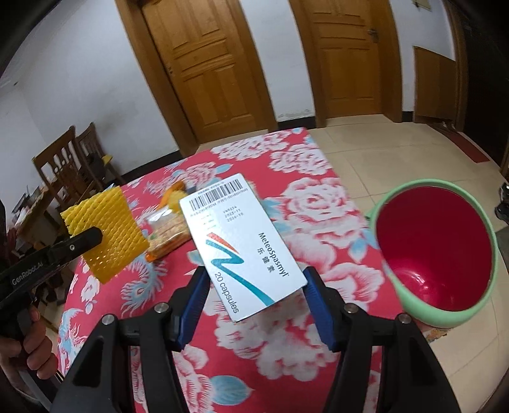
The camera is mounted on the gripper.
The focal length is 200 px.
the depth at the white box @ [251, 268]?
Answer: 0.108 metres, roughly.
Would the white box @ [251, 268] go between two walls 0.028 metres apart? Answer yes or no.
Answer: No.
